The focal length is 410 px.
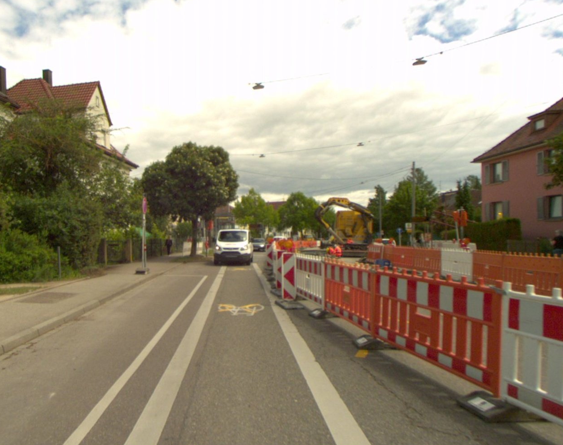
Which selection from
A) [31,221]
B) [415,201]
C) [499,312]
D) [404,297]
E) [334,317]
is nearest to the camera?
[404,297]

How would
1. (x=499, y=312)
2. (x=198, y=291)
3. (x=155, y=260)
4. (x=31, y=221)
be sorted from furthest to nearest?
(x=155, y=260), (x=31, y=221), (x=198, y=291), (x=499, y=312)

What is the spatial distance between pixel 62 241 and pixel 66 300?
4867 millimetres

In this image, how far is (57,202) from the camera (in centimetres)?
1357

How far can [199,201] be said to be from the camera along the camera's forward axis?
2458cm

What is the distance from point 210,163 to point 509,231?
1810 centimetres

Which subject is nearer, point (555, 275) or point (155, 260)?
point (555, 275)

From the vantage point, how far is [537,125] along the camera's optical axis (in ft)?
106

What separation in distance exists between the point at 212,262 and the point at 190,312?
48.6ft

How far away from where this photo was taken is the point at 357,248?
107ft

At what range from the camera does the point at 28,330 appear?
243 inches

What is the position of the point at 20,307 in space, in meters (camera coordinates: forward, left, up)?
(8.02, 5.82, -1.88)

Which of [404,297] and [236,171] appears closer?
[404,297]

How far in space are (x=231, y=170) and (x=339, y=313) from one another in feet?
63.7

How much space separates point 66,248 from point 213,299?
6810 millimetres

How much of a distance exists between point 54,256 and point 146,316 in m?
6.65

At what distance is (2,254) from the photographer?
37.0 feet

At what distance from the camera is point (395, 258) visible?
20.6 metres

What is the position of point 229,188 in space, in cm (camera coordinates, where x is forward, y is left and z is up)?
(2577, 351, 212)

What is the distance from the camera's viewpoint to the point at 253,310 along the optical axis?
8.81 metres

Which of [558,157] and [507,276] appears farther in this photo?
[558,157]

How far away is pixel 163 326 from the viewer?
7.47 metres

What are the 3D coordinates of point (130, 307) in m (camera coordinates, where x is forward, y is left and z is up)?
(9.11, 3.62, -2.01)
